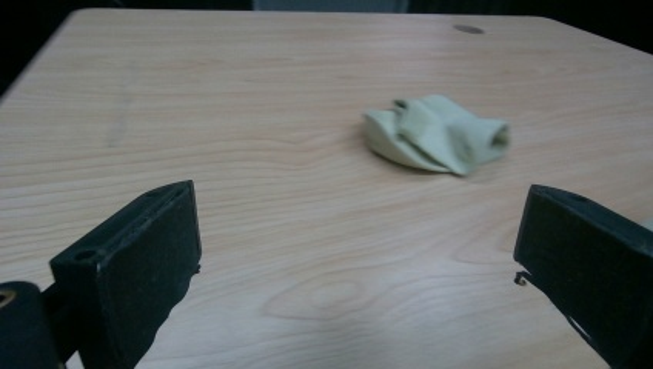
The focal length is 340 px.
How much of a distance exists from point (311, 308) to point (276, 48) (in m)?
0.330

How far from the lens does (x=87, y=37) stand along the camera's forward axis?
0.365m

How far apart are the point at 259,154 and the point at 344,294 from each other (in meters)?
0.115

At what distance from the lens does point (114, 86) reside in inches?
11.07

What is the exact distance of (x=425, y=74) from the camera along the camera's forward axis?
36.5 cm

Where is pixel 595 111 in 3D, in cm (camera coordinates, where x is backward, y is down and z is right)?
(-33.1, -7.4, 26.8)

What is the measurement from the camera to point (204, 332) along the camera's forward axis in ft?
0.430

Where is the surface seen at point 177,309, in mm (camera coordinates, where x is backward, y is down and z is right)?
(-137, 52, -61)

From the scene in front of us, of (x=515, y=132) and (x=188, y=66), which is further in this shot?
(x=188, y=66)

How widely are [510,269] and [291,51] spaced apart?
323 millimetres

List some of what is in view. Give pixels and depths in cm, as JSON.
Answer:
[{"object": "small round grommet", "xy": [468, 28], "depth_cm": 54.4}]

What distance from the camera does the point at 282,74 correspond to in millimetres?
331

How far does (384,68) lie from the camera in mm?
368

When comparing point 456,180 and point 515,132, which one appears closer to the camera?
point 456,180

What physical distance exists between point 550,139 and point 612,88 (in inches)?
7.77

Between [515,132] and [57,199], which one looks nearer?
[57,199]

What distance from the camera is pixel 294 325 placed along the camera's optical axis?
0.137 meters

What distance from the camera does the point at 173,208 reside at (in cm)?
7.5
